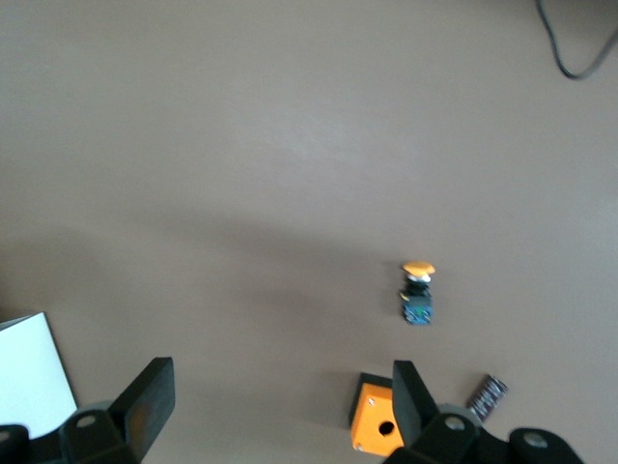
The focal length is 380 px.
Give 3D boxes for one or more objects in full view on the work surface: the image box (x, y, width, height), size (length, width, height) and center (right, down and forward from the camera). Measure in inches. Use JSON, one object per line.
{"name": "toy minifigure", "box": [400, 261, 35, 64], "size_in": [3.1, 1.5, 1.2], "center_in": [5.7, 3.2, 19.9]}

